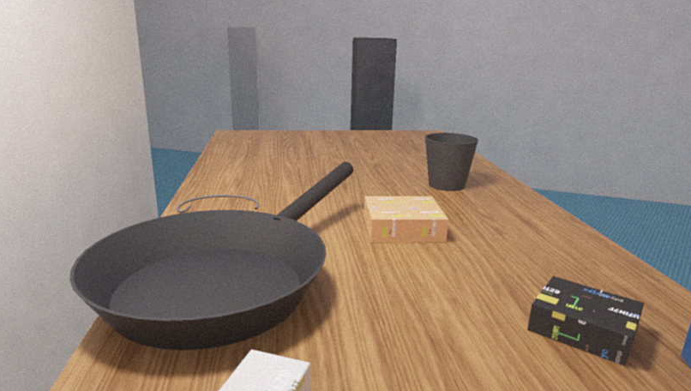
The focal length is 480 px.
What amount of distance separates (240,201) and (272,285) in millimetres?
283

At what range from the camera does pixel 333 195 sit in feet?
2.610

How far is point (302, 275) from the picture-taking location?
514 millimetres

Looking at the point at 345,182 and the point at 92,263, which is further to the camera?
the point at 345,182

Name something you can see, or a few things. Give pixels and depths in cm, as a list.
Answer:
- cup (449, 159): 80.2 cm
- pan (205, 273): 52.6 cm
- box (586, 319): 41.2 cm

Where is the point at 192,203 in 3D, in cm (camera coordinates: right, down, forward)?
(-23.5, 1.2, 74.2)

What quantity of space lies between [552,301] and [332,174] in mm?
335

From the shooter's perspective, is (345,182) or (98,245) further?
(345,182)

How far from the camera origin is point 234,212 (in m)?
0.592

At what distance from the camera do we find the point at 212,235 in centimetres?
58.4

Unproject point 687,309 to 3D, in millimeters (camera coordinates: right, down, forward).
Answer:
(343, 115, 485)

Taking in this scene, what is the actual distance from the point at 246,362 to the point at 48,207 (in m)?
0.543

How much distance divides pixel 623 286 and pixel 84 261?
560 millimetres

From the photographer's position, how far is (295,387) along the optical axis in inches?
12.35

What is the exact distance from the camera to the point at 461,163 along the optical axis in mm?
806

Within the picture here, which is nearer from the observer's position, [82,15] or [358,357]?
[358,357]

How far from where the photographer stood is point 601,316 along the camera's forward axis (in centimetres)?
41.7

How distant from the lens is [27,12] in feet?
2.202
